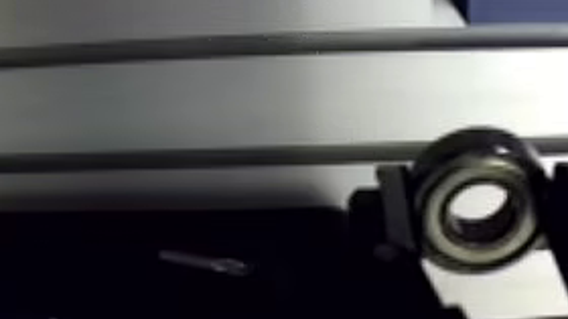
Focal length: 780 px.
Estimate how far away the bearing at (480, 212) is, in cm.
18.8
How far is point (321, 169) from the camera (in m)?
0.34
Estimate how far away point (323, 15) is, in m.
0.31
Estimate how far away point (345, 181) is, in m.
0.34
